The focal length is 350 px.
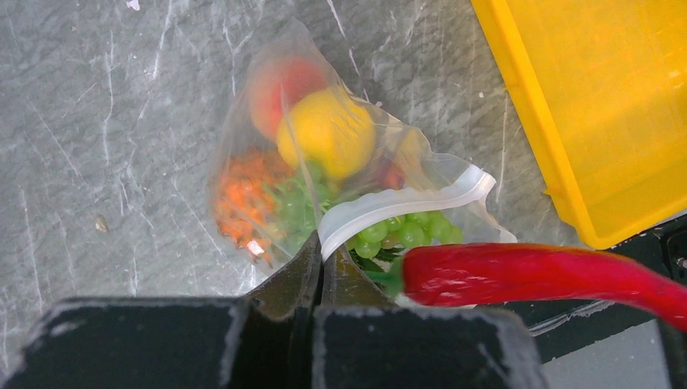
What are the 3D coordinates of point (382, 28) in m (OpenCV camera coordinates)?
(0.041, -0.171, 0.355)

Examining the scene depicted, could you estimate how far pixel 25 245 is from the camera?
0.374 metres

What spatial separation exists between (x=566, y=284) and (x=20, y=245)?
497mm

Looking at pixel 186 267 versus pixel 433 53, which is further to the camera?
pixel 186 267

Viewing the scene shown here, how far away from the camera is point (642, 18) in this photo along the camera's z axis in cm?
36.7

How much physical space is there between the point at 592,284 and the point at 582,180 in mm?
319

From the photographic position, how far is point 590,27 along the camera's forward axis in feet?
1.198

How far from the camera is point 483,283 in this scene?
14.0cm

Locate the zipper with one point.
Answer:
(405, 200)

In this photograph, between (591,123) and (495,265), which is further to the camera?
(591,123)

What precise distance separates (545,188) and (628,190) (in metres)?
0.090

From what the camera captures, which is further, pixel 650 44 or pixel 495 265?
pixel 650 44

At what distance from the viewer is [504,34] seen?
306 millimetres

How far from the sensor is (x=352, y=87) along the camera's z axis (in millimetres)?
363

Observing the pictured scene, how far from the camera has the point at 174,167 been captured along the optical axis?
1.208 ft

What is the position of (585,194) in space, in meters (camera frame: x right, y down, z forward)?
(0.280, -0.003, 0.400)

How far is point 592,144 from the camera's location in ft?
1.278
